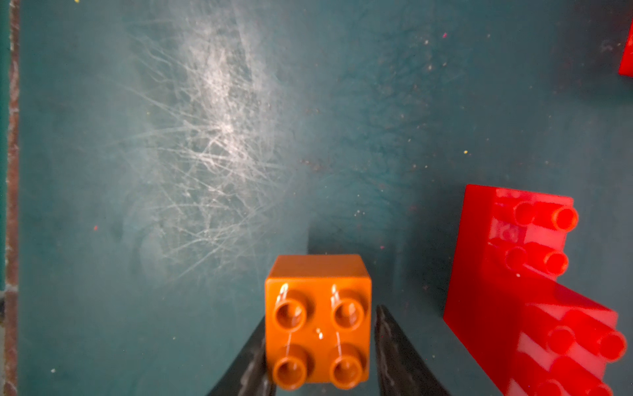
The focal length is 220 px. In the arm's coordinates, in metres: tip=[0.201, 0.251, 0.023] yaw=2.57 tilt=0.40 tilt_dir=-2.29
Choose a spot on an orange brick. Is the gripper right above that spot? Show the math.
Orange brick: pixel (317, 287)
Going straight down, the gripper lands at: (322, 321)
Offset right in the image ≈ -0.003 m
Offset up in the image ≈ 0.027 m
Image right, in the arm's axes = (cos(yaw), sin(yaw)) = (cos(2.57), sin(2.57)) = (-0.841, 0.541)
Image up, in the arm's axes = (-sin(yaw), cos(yaw)) = (-0.541, -0.841)
Move = offset right × image right + offset up × image up = -0.003 × (-0.841, 0.541) + 0.027 × (-0.541, -0.841) = (-0.012, -0.024) m
Goal = tip + move = (0.201, 0.251) + (-0.012, -0.024) = (0.189, 0.227) m
Distance to move = √((-0.012)² + (-0.024)²) = 0.027 m
Lined up (within 0.02 m)? 0.027 ≥ 0.02, so no
